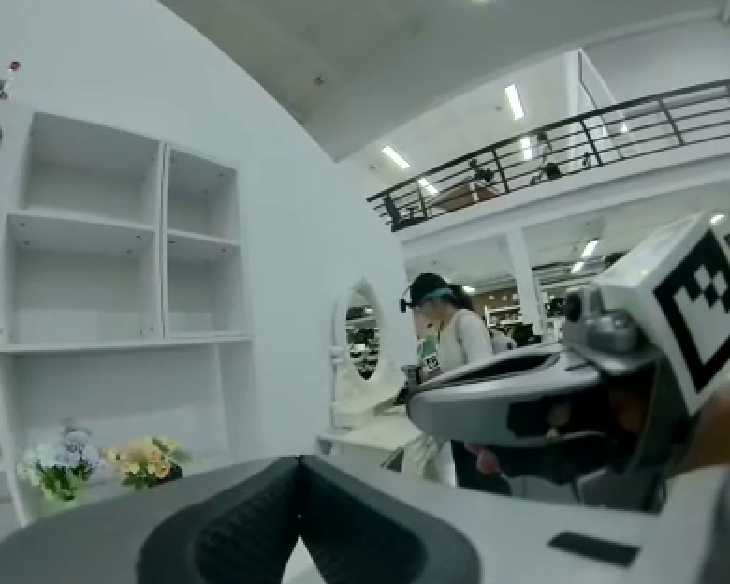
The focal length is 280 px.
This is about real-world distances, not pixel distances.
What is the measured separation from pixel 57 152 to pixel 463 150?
5831 millimetres

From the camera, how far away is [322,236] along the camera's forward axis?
1.654 metres

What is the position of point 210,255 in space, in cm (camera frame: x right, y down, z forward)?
(-54.1, -14.0, 89.6)

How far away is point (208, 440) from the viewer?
0.846 m

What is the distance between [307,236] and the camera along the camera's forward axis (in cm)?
153.4

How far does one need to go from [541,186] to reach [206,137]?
390.1 centimetres

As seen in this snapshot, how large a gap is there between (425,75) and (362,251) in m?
3.767

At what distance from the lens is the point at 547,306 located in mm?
3688

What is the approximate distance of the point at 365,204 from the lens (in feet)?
7.418

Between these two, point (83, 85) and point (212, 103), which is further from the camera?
point (212, 103)

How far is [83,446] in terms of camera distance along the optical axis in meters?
0.381

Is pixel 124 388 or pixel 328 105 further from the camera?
pixel 328 105

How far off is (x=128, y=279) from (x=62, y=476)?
2.060 feet

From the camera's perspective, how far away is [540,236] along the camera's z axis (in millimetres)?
3889

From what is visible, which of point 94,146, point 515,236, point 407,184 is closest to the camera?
point 94,146

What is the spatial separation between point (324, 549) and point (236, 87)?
74.89 inches

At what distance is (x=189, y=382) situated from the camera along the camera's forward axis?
2.761ft

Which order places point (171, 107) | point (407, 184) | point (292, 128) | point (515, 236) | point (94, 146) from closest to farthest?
point (94, 146) < point (171, 107) < point (292, 128) < point (515, 236) < point (407, 184)

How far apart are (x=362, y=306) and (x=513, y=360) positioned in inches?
66.71

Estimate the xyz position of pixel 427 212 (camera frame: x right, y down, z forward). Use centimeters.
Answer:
(103.5, -128.4, 461.6)

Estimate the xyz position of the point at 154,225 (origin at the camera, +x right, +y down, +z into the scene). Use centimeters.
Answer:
(-57.9, -20.3, 64.0)

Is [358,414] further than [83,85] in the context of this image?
Yes

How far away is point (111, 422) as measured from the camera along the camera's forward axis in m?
0.582
